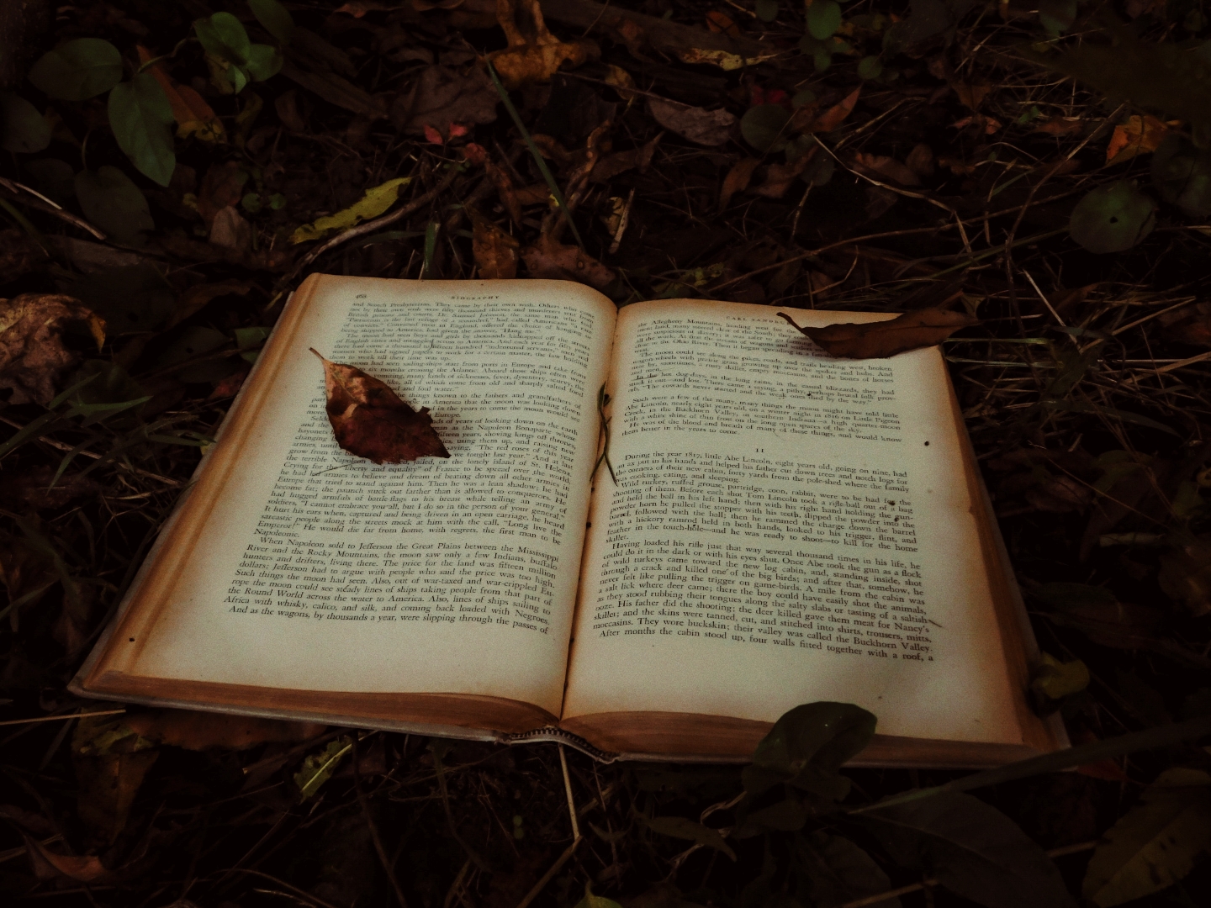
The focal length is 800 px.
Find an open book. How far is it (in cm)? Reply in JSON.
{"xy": [581, 566], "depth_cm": 27.1}
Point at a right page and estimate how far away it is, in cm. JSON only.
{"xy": [785, 536], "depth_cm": 26.8}
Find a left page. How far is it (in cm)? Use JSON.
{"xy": [388, 530], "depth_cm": 27.2}
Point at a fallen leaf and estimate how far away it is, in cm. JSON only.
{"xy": [888, 333], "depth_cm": 31.5}
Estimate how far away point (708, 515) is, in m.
0.273
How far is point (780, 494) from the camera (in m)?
0.279
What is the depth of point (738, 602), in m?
0.254
